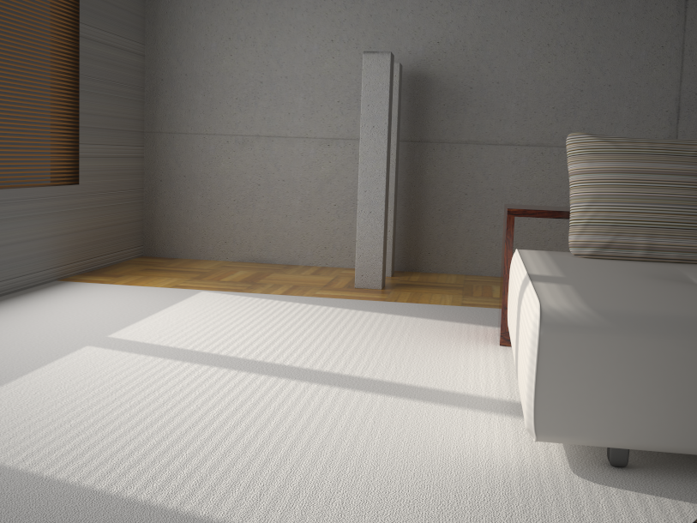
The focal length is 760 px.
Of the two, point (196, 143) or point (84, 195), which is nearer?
point (84, 195)

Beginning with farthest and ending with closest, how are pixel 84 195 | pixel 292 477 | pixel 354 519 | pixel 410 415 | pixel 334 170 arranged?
1. pixel 334 170
2. pixel 84 195
3. pixel 410 415
4. pixel 292 477
5. pixel 354 519

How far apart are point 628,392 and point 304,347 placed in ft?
6.05

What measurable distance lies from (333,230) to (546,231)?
5.84 feet

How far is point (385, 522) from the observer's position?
202 cm

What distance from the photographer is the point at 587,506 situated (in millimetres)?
2136

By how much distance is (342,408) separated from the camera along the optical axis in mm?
2900

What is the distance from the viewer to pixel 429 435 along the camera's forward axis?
2.65 metres

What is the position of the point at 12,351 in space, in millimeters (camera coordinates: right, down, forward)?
(-1543, 409, 3574)

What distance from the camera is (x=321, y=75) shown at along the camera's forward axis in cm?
629

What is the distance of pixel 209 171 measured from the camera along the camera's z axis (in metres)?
6.57

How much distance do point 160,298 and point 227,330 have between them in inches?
38.6

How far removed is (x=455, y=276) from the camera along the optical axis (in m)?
6.20

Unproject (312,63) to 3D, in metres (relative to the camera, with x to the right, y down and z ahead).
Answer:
(-0.30, -1.65, 6.30)

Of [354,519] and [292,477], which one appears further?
[292,477]

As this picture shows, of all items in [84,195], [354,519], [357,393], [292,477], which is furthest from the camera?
[84,195]

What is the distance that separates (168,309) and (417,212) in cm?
248

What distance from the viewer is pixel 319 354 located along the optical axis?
3.66 metres

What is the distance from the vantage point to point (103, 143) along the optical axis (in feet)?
19.5

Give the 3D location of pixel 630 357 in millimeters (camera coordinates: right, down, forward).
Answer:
(849, 290, 2265)

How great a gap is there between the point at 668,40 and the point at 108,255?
15.6 ft

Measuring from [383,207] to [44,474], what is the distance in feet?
11.4

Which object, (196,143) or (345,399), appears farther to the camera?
(196,143)
